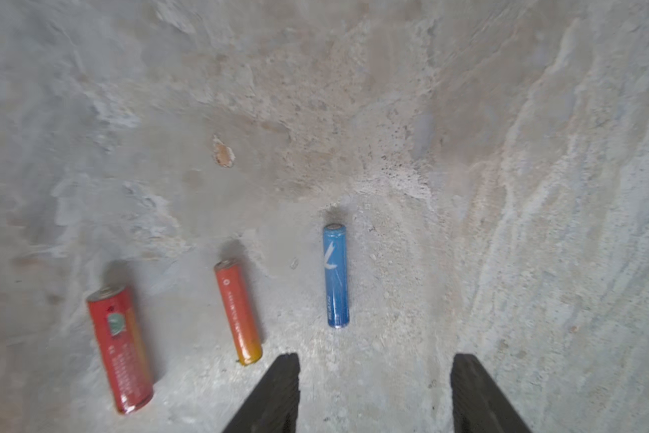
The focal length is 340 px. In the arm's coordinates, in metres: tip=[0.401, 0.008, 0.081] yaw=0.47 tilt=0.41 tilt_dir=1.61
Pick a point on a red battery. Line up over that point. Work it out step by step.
Red battery: at (111, 303)
Going straight down, the gripper lands at: (351, 276)
Error right in the image ≈ -0.097 m
Error up in the image ≈ 0.000 m
Image right, in the arm's axes = (cos(yaw), sin(yaw)) = (cos(0.47), sin(0.47)) = (0.892, 0.453)
Image up, in the arm's axes = (-sin(yaw), cos(yaw)) = (-0.453, 0.892)
Move = error right * image right + error up * image up = -0.097 * (0.892, 0.453) + 0.000 * (-0.453, 0.892) = (-0.087, -0.044) m
New position = tip + move = (0.401, 0.008) + (-0.087, -0.044) = (0.314, -0.036) m
Distance to move = sqrt((-0.087)^2 + (-0.044)^2) = 0.097 m
Lined up before the move (within 0.02 m)? 0.097 >= 0.02, so no
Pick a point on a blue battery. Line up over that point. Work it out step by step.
Blue battery: at (334, 232)
Going straight down, the gripper lands at: (351, 276)
Error right in the image ≈ -0.008 m
Error up in the image ≈ 0.022 m
Image right, in the arm's axes = (cos(yaw), sin(yaw)) = (cos(0.47), sin(0.47)) = (0.892, 0.453)
Image up, in the arm's axes = (-sin(yaw), cos(yaw)) = (-0.453, 0.892)
Move = error right * image right + error up * image up = -0.008 * (0.892, 0.453) + 0.022 * (-0.453, 0.892) = (-0.017, 0.016) m
New position = tip + move = (0.401, 0.008) + (-0.017, 0.016) = (0.384, 0.024) m
Distance to move = sqrt((-0.017)^2 + 0.016^2) = 0.023 m
Lined up before the move (within 0.02 m)? 0.023 >= 0.02, so no
